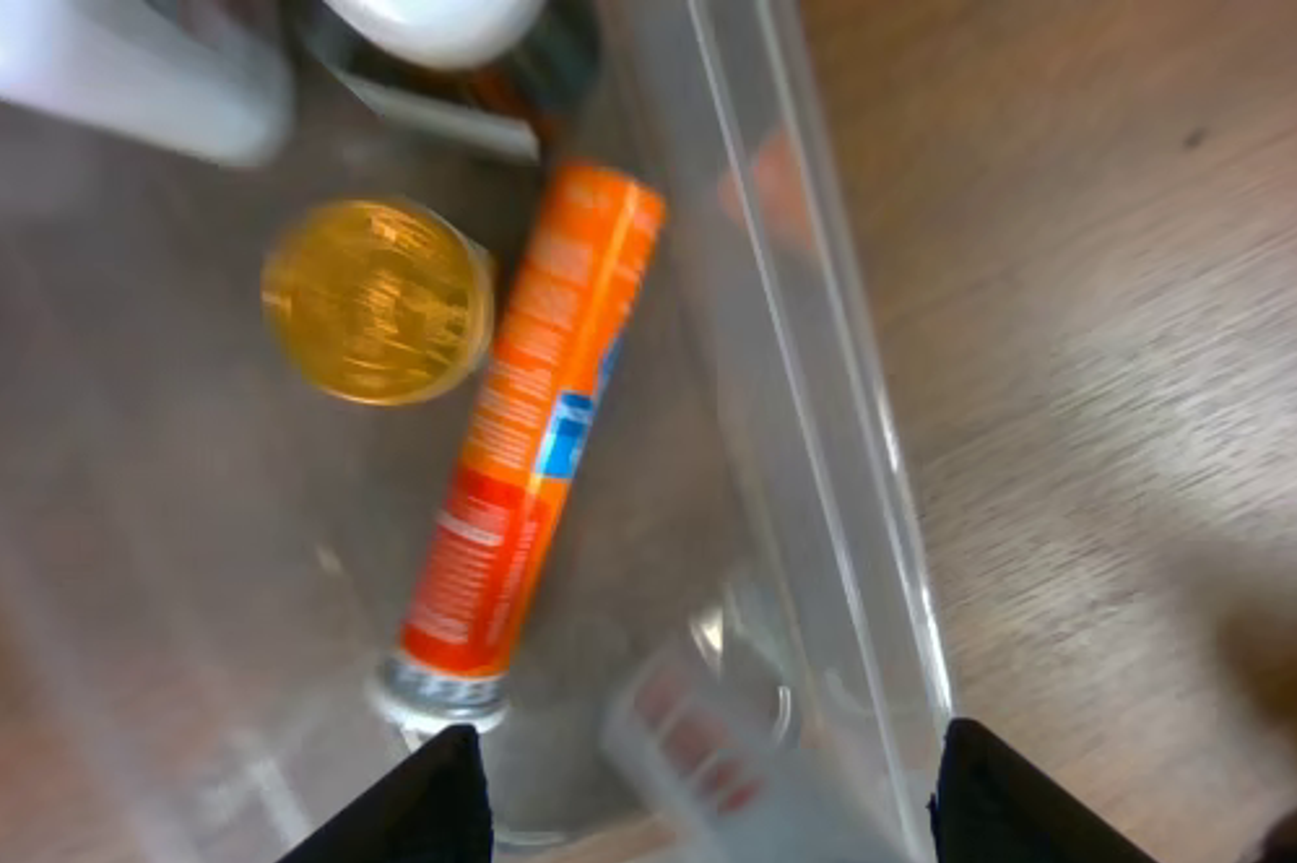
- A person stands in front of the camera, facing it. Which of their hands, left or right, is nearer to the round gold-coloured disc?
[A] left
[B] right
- [B]
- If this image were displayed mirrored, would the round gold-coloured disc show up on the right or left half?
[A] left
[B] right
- [B]
